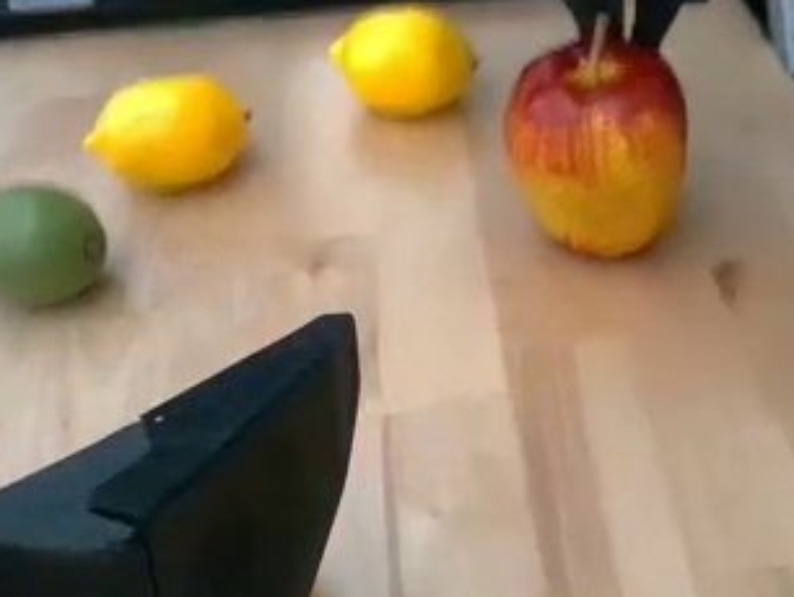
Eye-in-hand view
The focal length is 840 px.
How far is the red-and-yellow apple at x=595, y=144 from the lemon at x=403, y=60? roughly 0.140 m
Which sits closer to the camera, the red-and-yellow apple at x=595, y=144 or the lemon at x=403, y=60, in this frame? the red-and-yellow apple
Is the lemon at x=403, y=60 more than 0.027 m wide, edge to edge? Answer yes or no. yes
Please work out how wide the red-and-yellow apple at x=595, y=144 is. roughly 0.070 m
